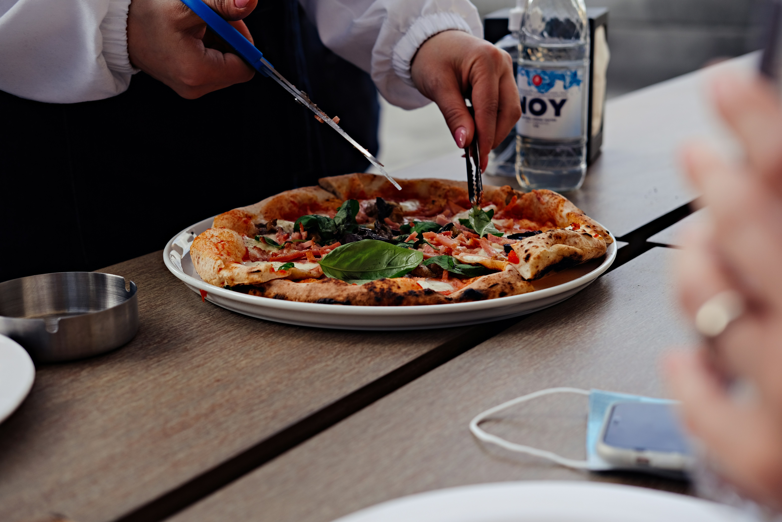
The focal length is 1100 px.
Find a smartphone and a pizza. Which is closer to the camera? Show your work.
Smartphone: pixel (643, 438), depth ≈ 62.8 cm
Pizza: pixel (393, 242), depth ≈ 93.1 cm
Comparison: 62.8 < 93.1
Answer: smartphone
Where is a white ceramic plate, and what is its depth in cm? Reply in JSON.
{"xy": [378, 315], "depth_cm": 76.7}
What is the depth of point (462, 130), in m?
1.027
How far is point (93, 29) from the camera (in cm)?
96.5
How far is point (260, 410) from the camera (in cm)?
69.1
